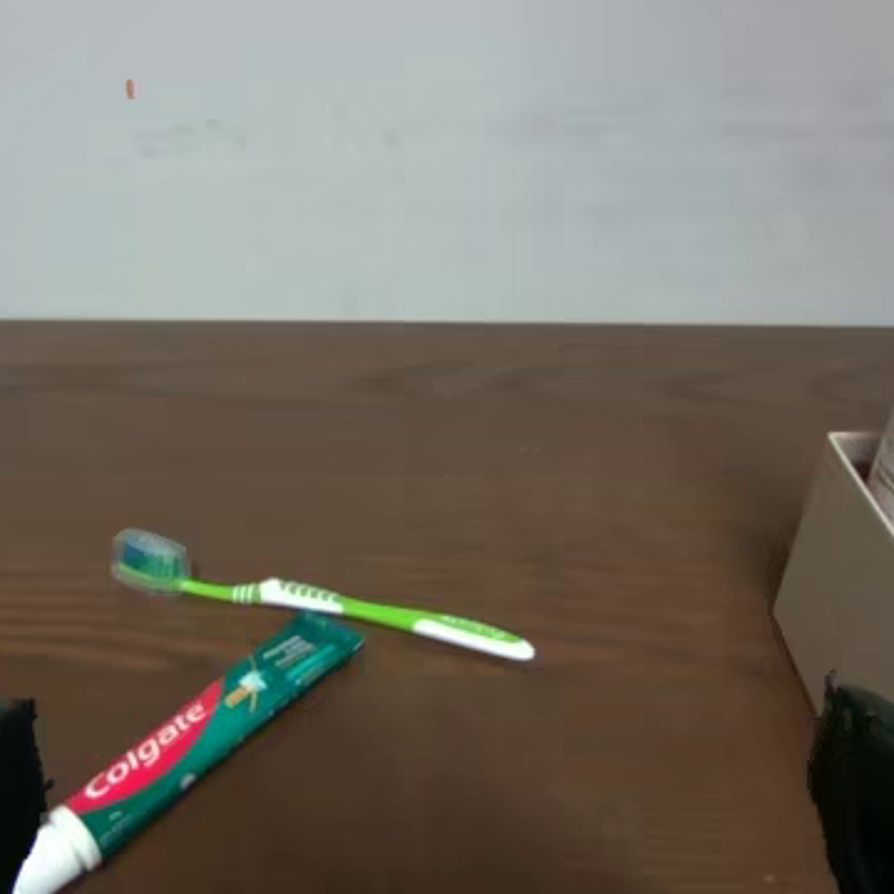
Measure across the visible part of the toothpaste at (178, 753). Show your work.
True size: about 2.1 cm
Edge pixels: (158, 729), (198, 776)
Size in pixels = sqrt((198 - 158)^2 + (776 - 729)^2) = 62 px
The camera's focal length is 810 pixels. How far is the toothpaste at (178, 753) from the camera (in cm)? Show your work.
Distance = focal length * true size / size in pixels = 810 * 2.1 / 62 = 27.4 cm
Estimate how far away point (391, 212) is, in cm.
57.7
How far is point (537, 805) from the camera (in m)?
0.27
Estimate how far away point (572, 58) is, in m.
0.52
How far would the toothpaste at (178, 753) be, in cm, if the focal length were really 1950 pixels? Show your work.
Distance = focal length * true size / size in pixels = 1950 * 2.1 / 62 = 66.0 cm
